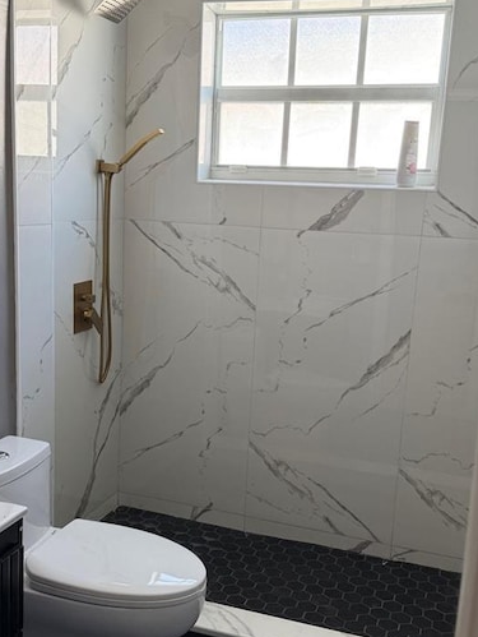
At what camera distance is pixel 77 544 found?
200 centimetres

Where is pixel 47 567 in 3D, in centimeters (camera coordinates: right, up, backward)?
(-49, -64, -187)

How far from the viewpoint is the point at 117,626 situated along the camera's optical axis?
1812 mm

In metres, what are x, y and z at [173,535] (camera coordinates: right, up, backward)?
(-0.26, -0.88, -2.96)

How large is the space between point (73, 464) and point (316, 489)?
3.17 feet

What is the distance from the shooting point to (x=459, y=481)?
2792 mm

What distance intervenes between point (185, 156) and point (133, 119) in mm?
265

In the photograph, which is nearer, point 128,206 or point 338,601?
point 338,601

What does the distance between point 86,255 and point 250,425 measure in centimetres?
94

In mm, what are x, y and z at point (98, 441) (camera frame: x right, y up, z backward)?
(-571, -498, -2968)

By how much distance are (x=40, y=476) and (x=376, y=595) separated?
130cm

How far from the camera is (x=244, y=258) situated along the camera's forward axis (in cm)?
291

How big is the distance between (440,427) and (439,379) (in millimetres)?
180

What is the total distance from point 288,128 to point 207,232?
526mm

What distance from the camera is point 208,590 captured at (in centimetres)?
257

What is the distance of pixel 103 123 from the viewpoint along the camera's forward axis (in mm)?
2794

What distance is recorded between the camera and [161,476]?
3.13 m

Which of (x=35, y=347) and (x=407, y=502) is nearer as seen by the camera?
(x=35, y=347)

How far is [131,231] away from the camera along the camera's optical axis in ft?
9.92

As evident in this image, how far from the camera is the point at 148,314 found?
3053 millimetres

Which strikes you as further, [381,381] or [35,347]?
[381,381]
